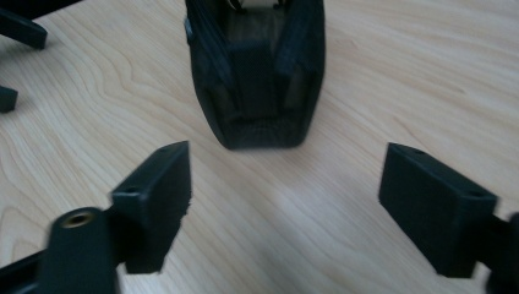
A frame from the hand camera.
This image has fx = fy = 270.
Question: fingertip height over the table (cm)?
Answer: 5.0 cm.

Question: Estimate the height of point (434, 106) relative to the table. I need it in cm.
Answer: 0.0 cm.

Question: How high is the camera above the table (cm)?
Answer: 14.4 cm.

